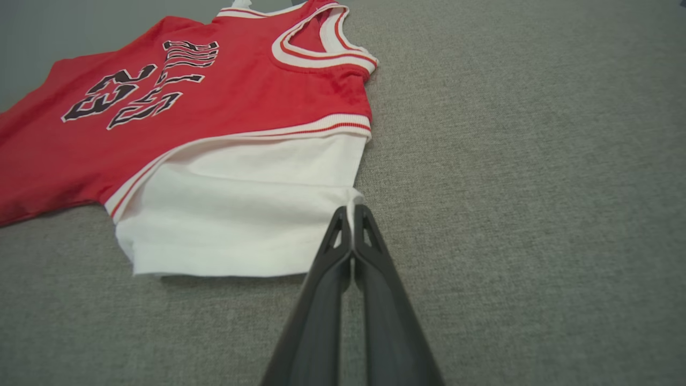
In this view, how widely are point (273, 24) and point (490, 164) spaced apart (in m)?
0.235

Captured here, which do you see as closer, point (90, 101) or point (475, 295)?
point (475, 295)

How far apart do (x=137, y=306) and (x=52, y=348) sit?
5.0cm

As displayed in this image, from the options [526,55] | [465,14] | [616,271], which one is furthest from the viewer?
[465,14]

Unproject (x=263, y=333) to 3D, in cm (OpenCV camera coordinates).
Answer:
(-3.3, 6.1, 11.2)

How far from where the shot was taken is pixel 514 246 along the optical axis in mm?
113

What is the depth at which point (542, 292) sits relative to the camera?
0.104m

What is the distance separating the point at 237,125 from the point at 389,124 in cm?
9.8

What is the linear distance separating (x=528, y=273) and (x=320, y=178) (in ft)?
0.336

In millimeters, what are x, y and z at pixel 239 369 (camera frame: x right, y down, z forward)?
(-42, 73, 106)

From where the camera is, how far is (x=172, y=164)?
151mm

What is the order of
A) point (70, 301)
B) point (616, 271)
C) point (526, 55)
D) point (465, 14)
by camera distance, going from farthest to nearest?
point (465, 14), point (526, 55), point (70, 301), point (616, 271)

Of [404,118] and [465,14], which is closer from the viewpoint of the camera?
[404,118]

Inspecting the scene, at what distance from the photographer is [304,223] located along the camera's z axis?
0.125m

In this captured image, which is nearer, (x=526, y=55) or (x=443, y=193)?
(x=443, y=193)

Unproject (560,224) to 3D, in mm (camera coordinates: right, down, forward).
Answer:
(97, 15, 115)

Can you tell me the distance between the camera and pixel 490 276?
109 millimetres

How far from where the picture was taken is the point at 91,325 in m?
0.124

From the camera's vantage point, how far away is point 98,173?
16.1cm

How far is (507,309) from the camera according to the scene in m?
0.103

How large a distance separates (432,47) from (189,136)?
190 mm

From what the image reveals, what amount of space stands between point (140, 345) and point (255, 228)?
0.242 feet

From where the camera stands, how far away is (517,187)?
0.127 m
